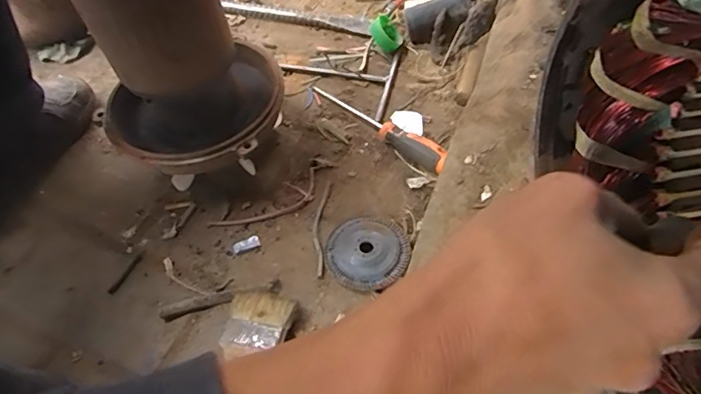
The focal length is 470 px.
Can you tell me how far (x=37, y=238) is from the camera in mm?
603

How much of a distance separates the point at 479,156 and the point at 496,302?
28.2cm

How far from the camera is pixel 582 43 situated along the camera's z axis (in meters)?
0.251

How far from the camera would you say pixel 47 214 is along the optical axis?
62.5 cm

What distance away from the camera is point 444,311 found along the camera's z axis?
14.9 centimetres

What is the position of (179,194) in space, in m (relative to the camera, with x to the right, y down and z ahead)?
(-0.225, -0.004, 0.615)

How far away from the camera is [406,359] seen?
0.140 meters

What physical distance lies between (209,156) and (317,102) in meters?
0.216

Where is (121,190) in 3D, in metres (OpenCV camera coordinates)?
(-0.310, -0.008, 0.634)

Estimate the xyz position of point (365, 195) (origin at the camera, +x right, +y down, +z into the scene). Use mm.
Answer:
(19, -2, 593)

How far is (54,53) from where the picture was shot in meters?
0.811

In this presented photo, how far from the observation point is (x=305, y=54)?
2.522 ft

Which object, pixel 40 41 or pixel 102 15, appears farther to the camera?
pixel 40 41

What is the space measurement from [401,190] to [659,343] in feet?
1.441

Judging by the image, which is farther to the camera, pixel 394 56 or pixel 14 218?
pixel 394 56

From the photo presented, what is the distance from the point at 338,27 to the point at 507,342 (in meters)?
0.725

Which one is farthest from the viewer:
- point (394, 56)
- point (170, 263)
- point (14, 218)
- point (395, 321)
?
point (394, 56)

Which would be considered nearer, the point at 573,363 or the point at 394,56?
the point at 573,363

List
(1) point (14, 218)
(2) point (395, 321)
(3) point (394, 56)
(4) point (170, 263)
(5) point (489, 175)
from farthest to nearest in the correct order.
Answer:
(3) point (394, 56)
(1) point (14, 218)
(4) point (170, 263)
(5) point (489, 175)
(2) point (395, 321)

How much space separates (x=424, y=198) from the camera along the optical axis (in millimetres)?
580

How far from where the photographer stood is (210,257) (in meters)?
0.554

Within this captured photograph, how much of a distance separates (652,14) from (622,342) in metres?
0.134

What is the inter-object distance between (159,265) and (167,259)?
0.011 m
